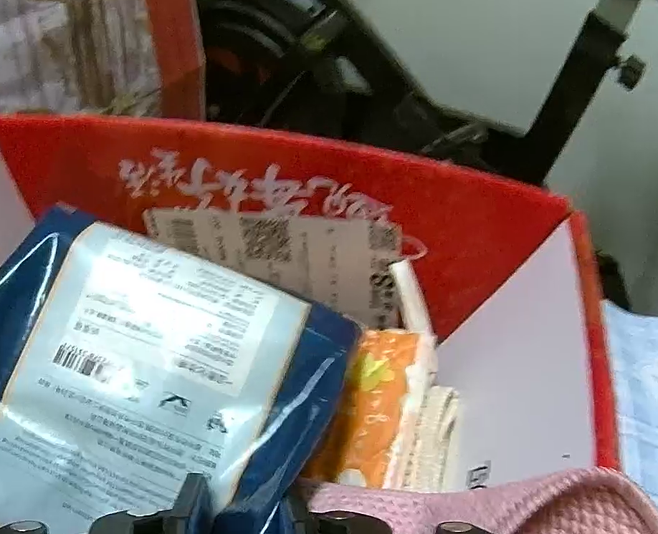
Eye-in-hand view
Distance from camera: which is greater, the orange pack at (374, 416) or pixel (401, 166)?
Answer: pixel (401, 166)
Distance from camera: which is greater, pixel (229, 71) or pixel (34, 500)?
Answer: pixel (229, 71)
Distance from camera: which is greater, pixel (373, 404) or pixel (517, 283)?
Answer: pixel (517, 283)
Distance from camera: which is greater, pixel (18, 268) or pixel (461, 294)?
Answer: pixel (461, 294)
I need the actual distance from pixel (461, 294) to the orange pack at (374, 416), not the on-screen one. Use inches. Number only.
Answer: 3.4
